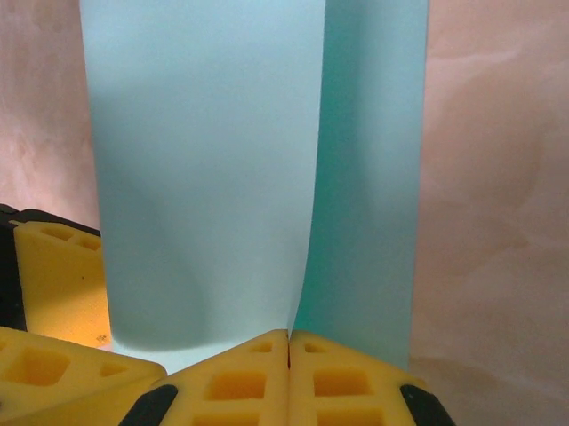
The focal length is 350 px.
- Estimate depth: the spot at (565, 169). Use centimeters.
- approx. 6.0 cm
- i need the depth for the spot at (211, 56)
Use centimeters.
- approx. 8.5 cm
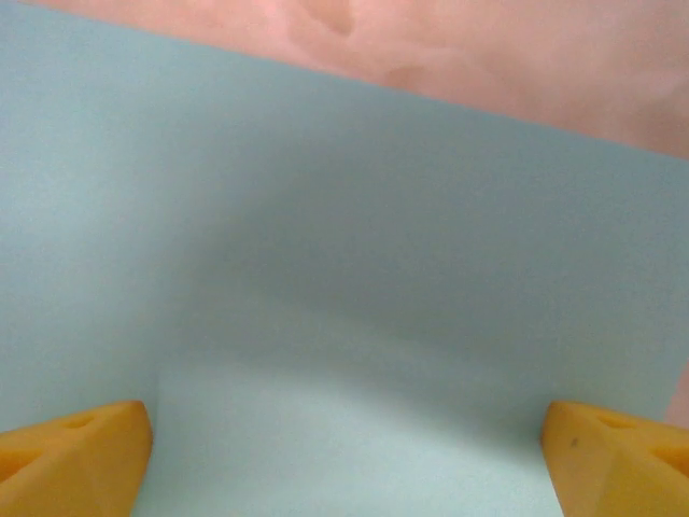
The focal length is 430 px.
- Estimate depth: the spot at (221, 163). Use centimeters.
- approx. 9.7 cm
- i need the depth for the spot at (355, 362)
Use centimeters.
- approx. 10.0 cm
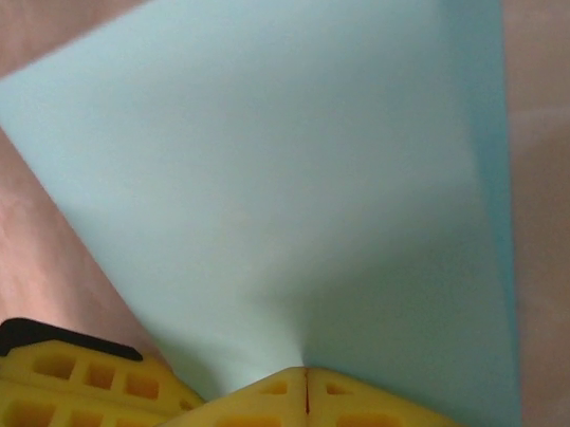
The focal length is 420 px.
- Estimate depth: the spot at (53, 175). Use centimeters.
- approx. 15.8 cm
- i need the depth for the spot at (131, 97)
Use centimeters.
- approx. 11.1 cm
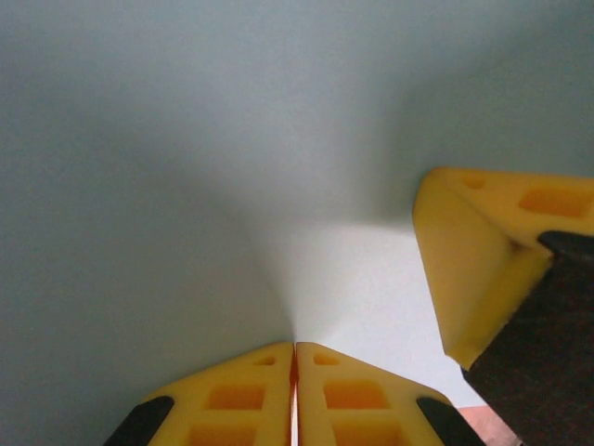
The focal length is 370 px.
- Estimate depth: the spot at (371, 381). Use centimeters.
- approx. 7.0 cm
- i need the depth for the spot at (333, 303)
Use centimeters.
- approx. 9.9 cm
